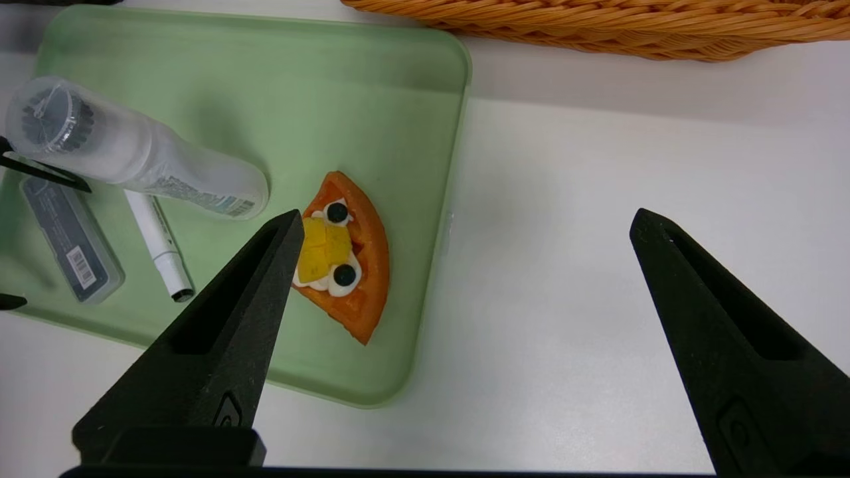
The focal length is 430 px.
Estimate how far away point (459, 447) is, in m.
0.28
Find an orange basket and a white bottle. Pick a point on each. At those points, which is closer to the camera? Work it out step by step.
Orange basket: pixel (709, 30), depth ≈ 20.5 cm
White bottle: pixel (75, 131), depth ≈ 18.5 cm
Depths: 18.5 < 20.5
Closer to the camera: white bottle
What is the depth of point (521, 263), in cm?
29.1
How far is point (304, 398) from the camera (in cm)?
30.5
